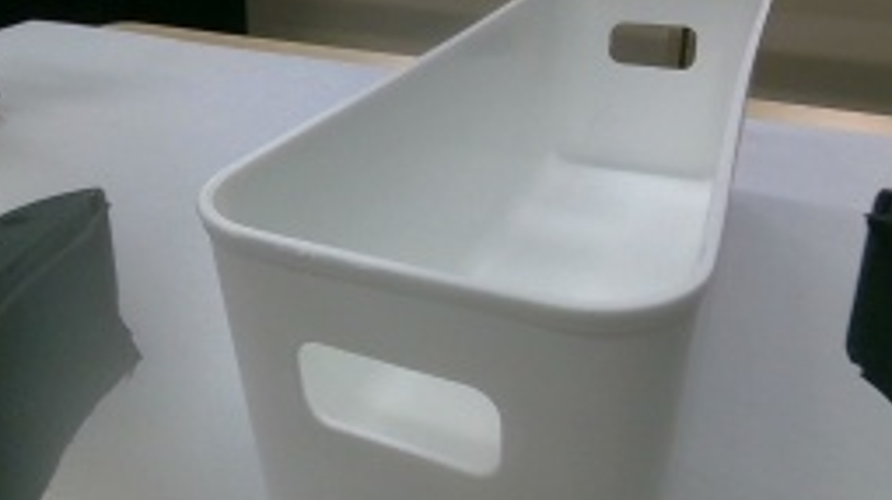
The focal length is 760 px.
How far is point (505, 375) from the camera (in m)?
0.126
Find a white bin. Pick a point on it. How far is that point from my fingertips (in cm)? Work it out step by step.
Where the fingertips would meet: pixel (471, 207), depth ≈ 11.2 cm
White bin: pixel (466, 236), depth ≈ 29.9 cm
Forward = object depth − fingertip depth = 29.9 − 11.2 = 18.7 cm
Right of the fingertips ≈ 1.3 cm
Down from the fingertips ≈ 2.2 cm
Distance = √(forward² + right² + down²) = √(18.7² + 1.3² + 2.2²) = 18.9 cm
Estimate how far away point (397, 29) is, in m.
1.790
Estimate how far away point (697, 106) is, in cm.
36.2
